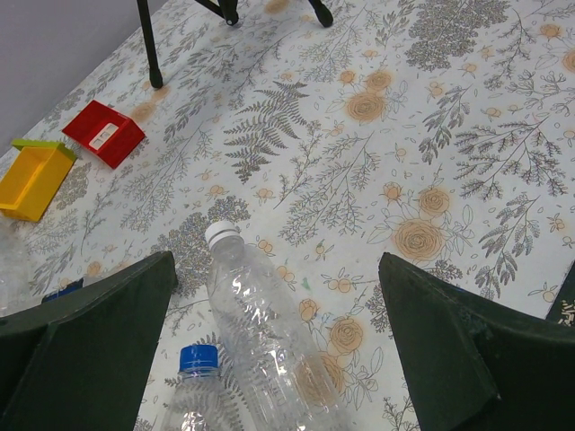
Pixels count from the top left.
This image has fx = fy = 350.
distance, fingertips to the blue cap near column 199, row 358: 163 millimetres
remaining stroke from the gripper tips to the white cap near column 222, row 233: 110 millimetres
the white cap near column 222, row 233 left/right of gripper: left
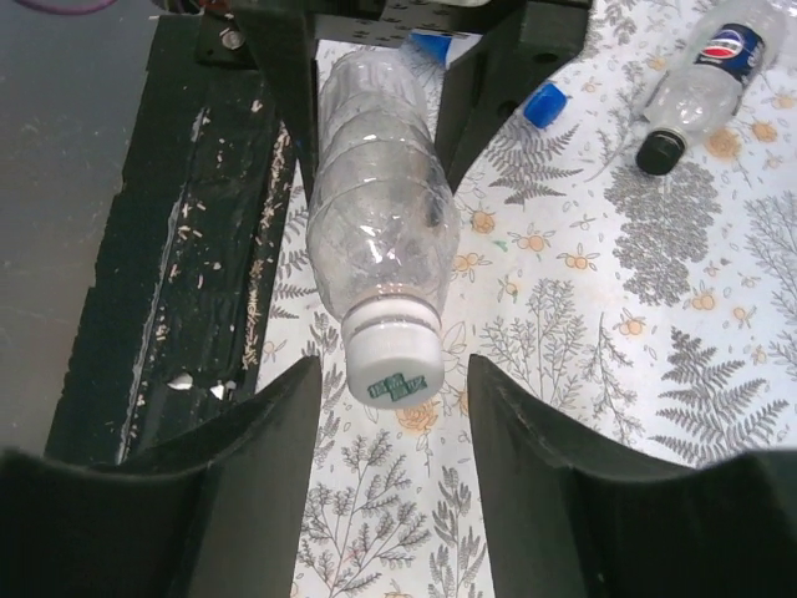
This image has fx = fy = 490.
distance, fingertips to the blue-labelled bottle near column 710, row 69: 359 millimetres
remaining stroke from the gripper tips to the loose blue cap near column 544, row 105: 267 millimetres
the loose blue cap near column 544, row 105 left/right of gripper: right
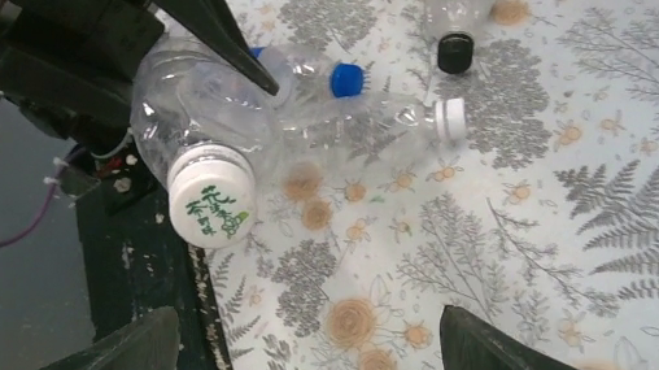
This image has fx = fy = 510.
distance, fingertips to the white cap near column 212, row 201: 51 millimetres
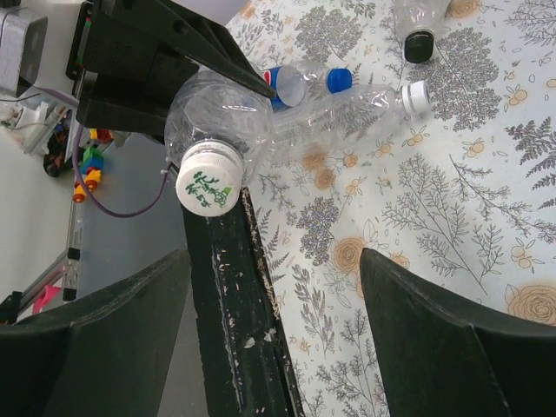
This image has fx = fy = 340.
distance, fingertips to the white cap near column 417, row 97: 264 millimetres
